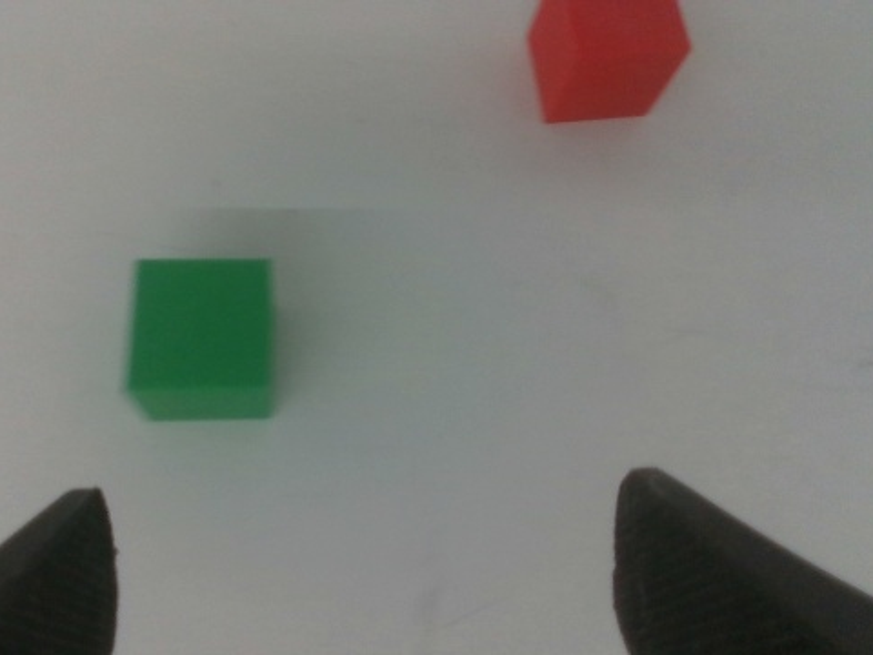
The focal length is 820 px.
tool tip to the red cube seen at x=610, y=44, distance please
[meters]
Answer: about 0.289 meters
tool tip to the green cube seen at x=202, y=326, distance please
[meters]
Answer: about 0.186 meters
